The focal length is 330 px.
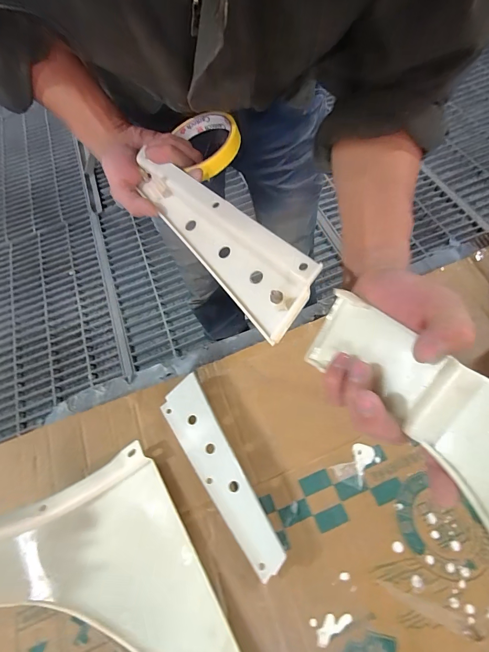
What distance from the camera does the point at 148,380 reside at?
505 mm

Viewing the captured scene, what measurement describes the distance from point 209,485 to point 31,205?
5.741 ft

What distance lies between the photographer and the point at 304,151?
0.558 metres

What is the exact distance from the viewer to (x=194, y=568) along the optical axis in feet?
1.264

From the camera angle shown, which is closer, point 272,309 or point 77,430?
point 272,309

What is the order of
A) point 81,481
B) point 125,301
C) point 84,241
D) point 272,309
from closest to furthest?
point 272,309 < point 81,481 < point 125,301 < point 84,241

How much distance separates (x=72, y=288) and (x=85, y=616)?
1.226 meters

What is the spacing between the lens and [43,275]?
1389 mm

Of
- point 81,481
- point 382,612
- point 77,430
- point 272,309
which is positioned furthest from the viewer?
point 77,430

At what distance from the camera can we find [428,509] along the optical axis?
0.401 metres

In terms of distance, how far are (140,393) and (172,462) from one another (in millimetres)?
107

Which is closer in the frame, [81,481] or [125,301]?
[81,481]

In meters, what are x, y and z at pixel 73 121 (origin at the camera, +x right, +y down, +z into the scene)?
(-0.188, -0.225, 0.367)

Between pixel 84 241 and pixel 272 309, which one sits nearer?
pixel 272 309

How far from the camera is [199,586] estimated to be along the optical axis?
1.229 feet

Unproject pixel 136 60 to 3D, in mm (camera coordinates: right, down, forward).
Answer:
(-88, -216, 271)

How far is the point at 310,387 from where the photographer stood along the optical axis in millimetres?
479

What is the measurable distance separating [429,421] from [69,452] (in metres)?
0.442

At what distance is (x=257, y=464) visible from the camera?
0.439 meters

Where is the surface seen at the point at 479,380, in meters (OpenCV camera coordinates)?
(0.133, 0.031, 0.189)

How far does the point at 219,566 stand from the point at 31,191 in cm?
190.7

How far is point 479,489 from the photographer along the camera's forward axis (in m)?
0.184

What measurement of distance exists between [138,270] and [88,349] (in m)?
0.383
